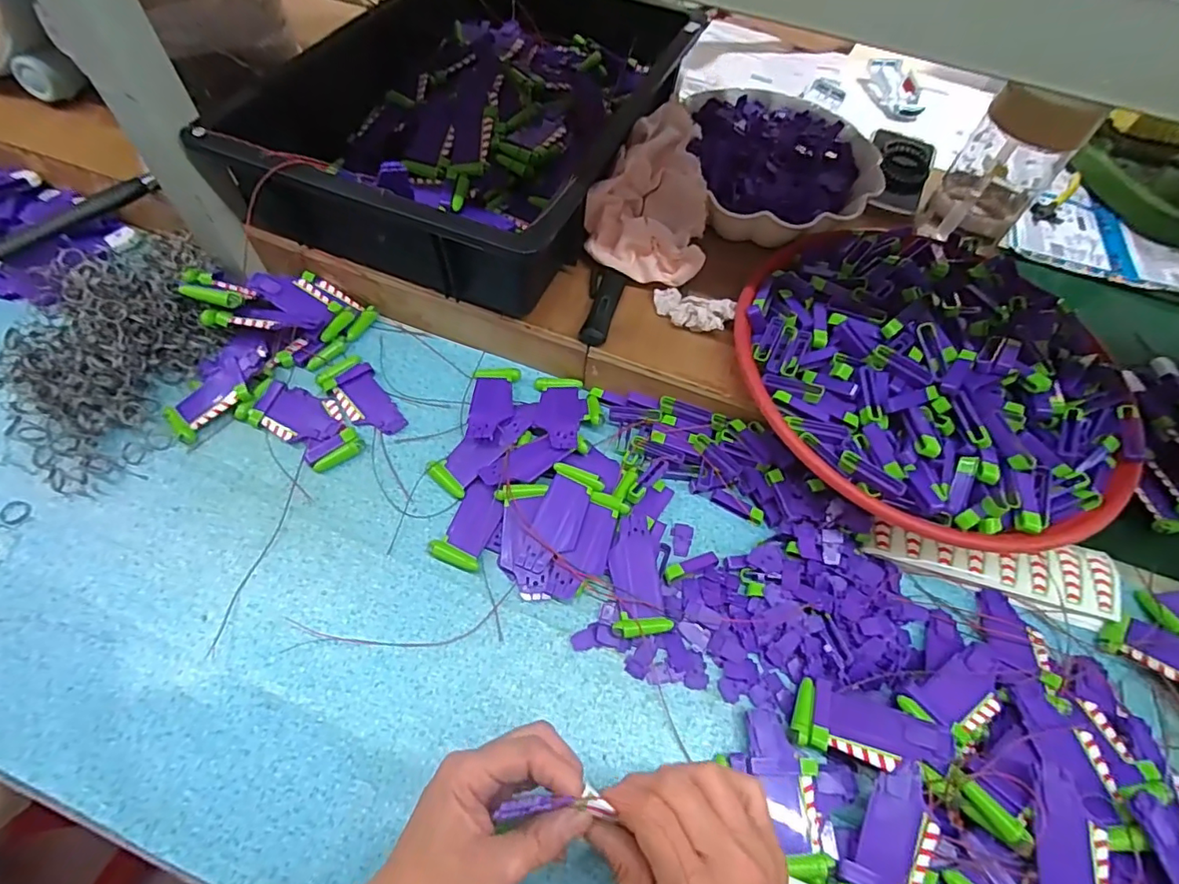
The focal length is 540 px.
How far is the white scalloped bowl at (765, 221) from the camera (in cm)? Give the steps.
Opposite edges: (710, 186), (884, 185)
True size ~ 17.7 cm
Size in the image = sqrt((884 - 710)**2 + (186 - 185)**2) = 174 px
Depth = focal length * true size / size in the image = 540 * 17.7 / 174 = 54.9 cm
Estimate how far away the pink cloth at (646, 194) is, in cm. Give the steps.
Opposite edges: (671, 101), (658, 284)
True size ~ 17.0 cm
Size in the image = sqrt((671 - 658)**2 + (284 - 101)**2) = 183 px
Depth = focal length * true size / size in the image = 540 * 17.0 / 183 = 50.2 cm
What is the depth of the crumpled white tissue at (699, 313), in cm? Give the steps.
Opposite edges: (652, 300), (734, 316)
True size ~ 7.4 cm
Size in the image = sqrt((734 - 652)**2 + (316 - 300)**2) = 84 px
Depth = focal length * true size / size in the image = 540 * 7.4 / 84 = 47.6 cm
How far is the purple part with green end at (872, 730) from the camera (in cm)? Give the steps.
Opposite edges: (793, 708), (953, 758)
True size ~ 10.9 cm
Size in the image = sqrt((953 - 793)**2 + (758 - 708)**2) = 168 px
Depth = focal length * true size / size in the image = 540 * 10.9 / 168 = 35.0 cm
